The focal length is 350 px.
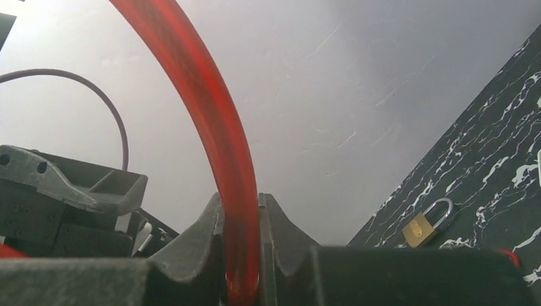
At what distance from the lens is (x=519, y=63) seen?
2.254 ft

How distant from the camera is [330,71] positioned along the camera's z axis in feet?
2.601

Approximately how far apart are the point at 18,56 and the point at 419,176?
95.8 cm

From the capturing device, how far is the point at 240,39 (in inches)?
30.58

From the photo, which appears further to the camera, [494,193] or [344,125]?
[344,125]

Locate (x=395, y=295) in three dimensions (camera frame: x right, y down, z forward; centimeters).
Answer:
(1.2, 1.3, 3.3)

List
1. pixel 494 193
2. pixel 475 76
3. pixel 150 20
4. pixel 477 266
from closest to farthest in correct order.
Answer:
pixel 477 266
pixel 150 20
pixel 494 193
pixel 475 76

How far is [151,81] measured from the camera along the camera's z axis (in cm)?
80.1

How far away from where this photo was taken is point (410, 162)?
80.9 centimetres

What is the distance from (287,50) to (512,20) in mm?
481

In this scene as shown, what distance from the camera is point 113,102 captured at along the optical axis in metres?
0.814

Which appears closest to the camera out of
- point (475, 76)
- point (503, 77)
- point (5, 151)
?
point (5, 151)

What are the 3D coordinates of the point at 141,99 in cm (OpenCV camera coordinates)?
(-30.8, -12.8, 81.1)

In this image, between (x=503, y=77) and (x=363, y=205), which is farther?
(x=363, y=205)

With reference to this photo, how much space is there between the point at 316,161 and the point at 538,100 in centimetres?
43.0

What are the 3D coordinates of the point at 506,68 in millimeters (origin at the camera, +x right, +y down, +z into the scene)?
(470, -169, 715)

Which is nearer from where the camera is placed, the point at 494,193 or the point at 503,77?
the point at 494,193

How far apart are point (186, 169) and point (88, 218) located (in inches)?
24.08

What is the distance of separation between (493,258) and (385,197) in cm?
82.2

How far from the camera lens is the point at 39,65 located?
795mm

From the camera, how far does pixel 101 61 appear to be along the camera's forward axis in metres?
0.791

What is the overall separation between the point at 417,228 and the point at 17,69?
3.110ft

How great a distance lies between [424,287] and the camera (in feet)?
0.109
